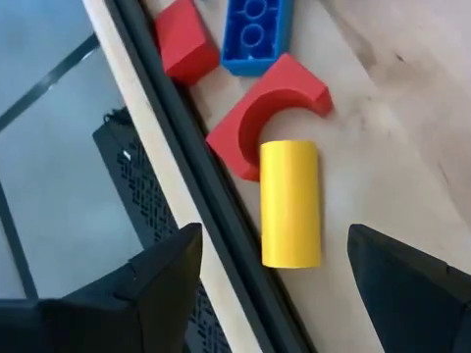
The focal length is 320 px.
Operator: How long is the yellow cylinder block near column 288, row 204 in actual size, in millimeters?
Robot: Looks like 59 mm.
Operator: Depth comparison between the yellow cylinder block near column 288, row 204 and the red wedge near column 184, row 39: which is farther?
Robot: the red wedge
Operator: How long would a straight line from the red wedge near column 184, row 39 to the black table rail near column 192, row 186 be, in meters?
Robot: Straight line: 0.086 m.
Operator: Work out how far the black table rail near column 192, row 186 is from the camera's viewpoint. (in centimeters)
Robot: 17.8 cm.
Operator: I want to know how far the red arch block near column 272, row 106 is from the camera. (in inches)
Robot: Its depth is about 6.7 in.
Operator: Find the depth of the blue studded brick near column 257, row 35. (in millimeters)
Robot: Approximately 174 mm.
